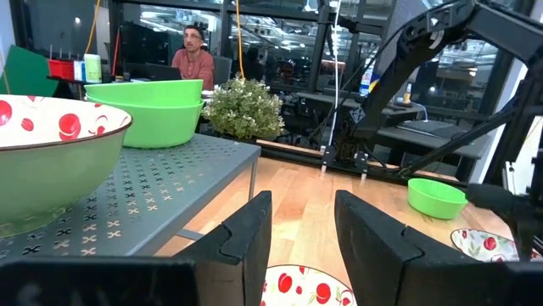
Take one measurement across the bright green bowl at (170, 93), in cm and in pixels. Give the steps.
True size ≈ 10.9 cm
Opposite edges: (94, 97), (201, 92)
Size in pixels = sqrt((201 - 94)^2 + (97 - 92)^2) = 107 px
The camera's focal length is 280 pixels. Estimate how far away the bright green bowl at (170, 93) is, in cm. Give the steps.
Depth = focal length * true size / size in pixels = 280 * 10.9 / 107 = 28.5 cm
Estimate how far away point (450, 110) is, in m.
2.53
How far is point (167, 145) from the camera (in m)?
0.29
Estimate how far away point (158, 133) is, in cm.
28.3
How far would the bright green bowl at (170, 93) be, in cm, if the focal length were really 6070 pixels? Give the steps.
Depth = focal length * true size / size in pixels = 6070 * 10.9 / 107 = 618.3 cm
